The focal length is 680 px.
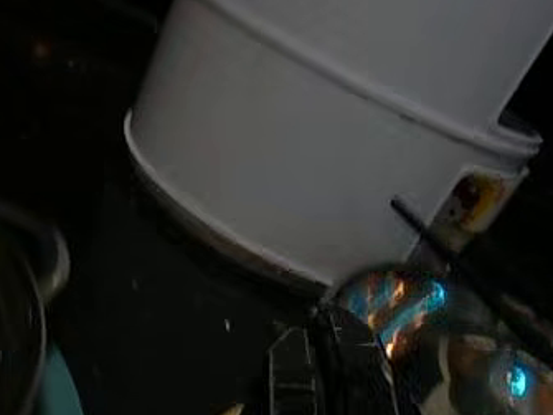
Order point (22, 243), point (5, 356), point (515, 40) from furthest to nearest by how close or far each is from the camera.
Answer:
point (515, 40) → point (22, 243) → point (5, 356)

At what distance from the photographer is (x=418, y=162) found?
12.88 inches

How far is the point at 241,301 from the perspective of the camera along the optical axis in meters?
0.325

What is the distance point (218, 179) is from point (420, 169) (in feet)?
0.334

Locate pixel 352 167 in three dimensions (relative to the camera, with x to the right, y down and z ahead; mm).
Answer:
(36, -19, 326)

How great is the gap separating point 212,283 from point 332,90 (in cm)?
10.9

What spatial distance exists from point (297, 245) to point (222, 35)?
111 mm

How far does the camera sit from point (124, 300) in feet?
0.931

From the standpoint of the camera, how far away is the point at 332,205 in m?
0.334

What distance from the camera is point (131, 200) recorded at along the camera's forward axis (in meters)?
0.366

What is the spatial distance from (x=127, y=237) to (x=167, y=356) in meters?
0.087

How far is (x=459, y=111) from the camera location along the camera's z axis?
0.318 metres

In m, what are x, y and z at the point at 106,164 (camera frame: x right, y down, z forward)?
(-0.101, -0.025, 0.393)

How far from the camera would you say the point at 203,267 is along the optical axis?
33.9 cm

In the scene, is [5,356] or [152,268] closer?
[5,356]

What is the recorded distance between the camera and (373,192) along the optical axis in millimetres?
331

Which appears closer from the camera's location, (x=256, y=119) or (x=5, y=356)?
(x=5, y=356)

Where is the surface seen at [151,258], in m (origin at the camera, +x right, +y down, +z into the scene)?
(-0.062, 0.025, 0.323)

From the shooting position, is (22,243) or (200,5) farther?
(200,5)

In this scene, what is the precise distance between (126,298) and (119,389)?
6.1 cm

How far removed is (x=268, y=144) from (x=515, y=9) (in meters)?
0.126

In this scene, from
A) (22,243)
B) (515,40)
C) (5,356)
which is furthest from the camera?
(515,40)

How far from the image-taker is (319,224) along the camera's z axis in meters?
0.339
